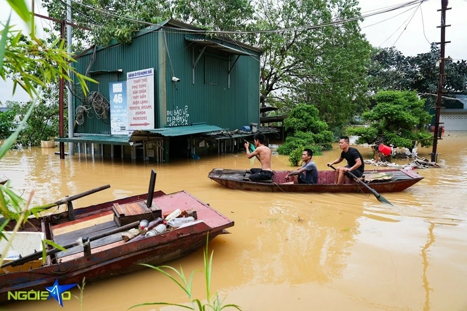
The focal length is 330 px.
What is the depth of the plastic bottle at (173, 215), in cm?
524.6
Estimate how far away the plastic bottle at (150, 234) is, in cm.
472.9
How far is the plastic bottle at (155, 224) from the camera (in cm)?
499.8
